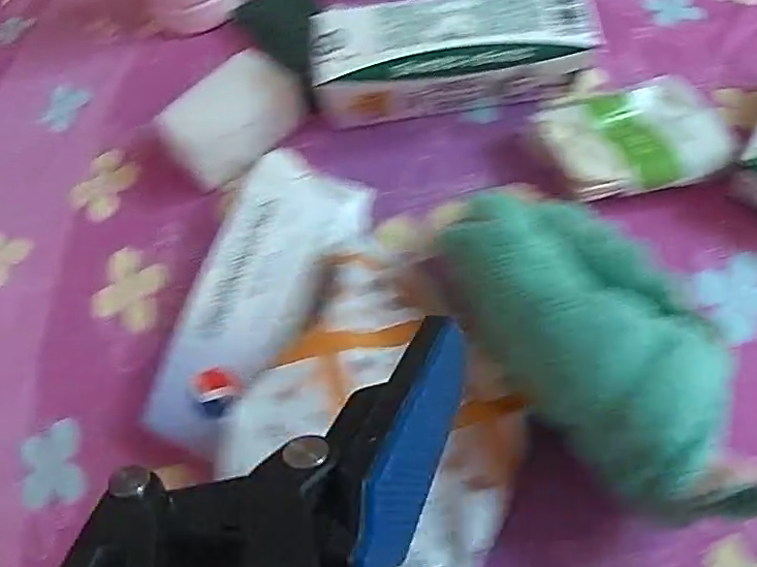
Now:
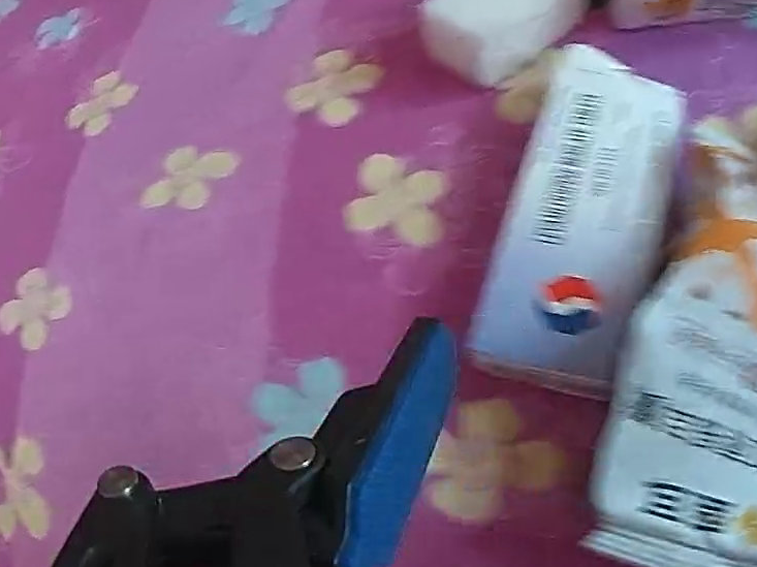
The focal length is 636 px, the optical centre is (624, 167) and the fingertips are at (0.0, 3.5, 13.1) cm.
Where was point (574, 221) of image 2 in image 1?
[230, 319]
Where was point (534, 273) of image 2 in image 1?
[192, 364]
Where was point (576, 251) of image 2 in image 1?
[227, 346]
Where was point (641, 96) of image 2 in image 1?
[315, 202]
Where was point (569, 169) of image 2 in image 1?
[237, 272]
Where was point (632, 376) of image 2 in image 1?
[222, 464]
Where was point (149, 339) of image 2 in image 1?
out of view
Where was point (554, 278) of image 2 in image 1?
[206, 369]
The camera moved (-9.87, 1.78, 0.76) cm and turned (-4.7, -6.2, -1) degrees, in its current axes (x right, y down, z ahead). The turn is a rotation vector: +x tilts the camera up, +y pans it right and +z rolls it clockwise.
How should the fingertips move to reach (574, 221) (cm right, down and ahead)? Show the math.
Same point in image 1: (230, 319)
Lens distortion: too large to triangulate
Depth by eye ≈ 19.0 cm
Right of the camera = (x − centre x) × depth ÷ focal length = (574 − 624) × 19.0 ÷ 636 = -1.5 cm
Down from the camera = (y − centre y) × depth ÷ focal length = (221 − 167) × 19.0 ÷ 636 = 1.6 cm
From the fingertips = (right, down, depth) − fingertips = (-1.5, 1.6, 19.0) − (0.0, 3.5, 13.1) = (-1.5, -1.9, 5.9) cm
Is that point where the fingertips would close? no
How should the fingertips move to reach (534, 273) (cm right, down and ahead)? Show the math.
Same point in image 1: (192, 364)
Lens distortion: too large to triangulate
Depth by eye ≈ 18.0 cm
Right of the camera = (x − centre x) × depth ÷ focal length = (534 − 624) × 18.0 ÷ 636 = -2.5 cm
Down from the camera = (y − centre y) × depth ÷ focal length = (273 − 167) × 18.0 ÷ 636 = 3.0 cm
From the fingertips = (right, down, depth) − fingertips = (-2.5, 3.0, 18.0) − (0.0, 3.5, 13.1) = (-2.5, -0.5, 4.9) cm
Is that point where the fingertips would close? no
